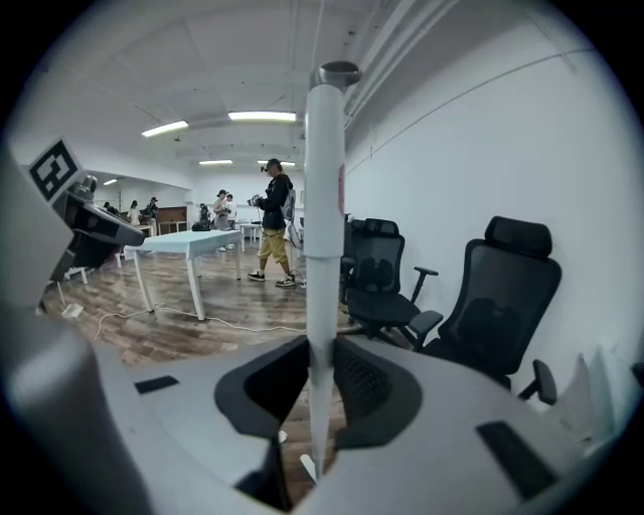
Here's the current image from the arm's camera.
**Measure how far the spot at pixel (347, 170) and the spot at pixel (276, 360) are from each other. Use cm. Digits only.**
379

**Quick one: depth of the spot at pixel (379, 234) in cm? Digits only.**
137

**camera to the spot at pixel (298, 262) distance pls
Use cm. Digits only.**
346

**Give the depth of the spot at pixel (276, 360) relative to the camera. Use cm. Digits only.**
7

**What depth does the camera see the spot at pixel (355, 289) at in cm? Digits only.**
125

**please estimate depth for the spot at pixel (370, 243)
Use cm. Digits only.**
137

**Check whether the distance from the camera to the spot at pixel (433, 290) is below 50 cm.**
Nope

